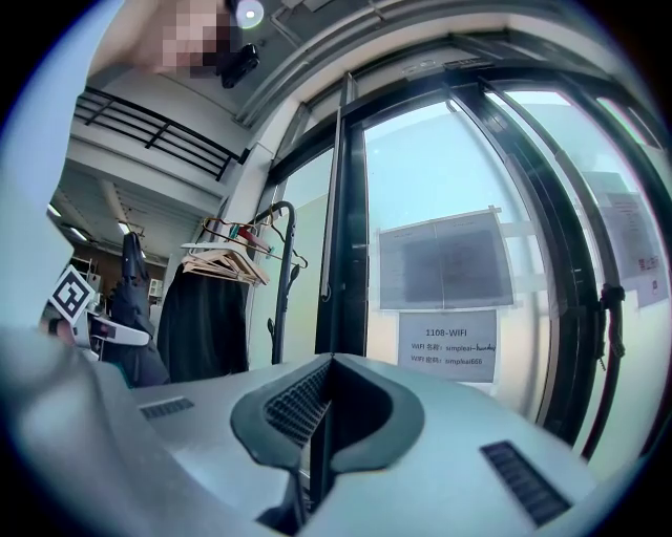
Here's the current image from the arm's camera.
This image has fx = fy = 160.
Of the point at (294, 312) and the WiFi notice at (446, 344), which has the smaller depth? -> the WiFi notice at (446, 344)
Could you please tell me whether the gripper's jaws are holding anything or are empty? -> They are empty.
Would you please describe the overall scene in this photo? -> This is a fisheye view from a gripper inside a room with tall, dark-framed glass windows or doors. Sheets of paper are fixed to the glass, and a rack with hangers and dark fabric stands to the left. A black railing and exposed pipes can be seen higher up.
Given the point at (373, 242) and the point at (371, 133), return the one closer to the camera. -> the point at (373, 242)
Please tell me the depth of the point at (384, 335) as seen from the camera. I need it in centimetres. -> 50.1 centimetres
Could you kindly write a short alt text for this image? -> Fisheye view from a gripper facing papers posted on glass panels, with a clothes rack nearby.
